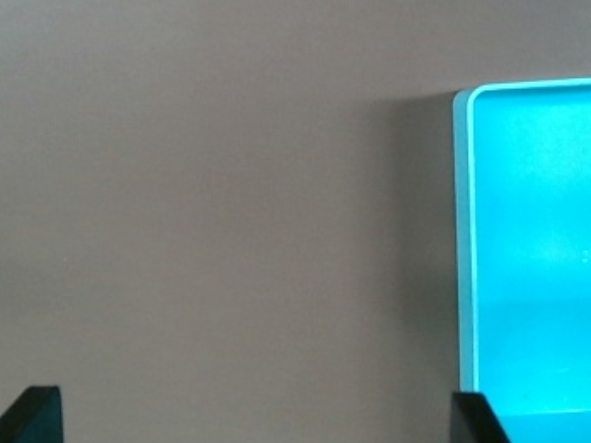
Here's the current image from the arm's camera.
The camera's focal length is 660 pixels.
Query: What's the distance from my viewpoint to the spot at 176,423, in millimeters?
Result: 622 millimeters
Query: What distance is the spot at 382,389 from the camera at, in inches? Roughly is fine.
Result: 24 inches
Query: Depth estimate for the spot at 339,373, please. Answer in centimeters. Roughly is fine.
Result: 61 centimeters
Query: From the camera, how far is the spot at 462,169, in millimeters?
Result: 505 millimeters
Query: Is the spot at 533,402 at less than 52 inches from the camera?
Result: Yes
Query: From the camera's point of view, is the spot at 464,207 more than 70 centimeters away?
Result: No
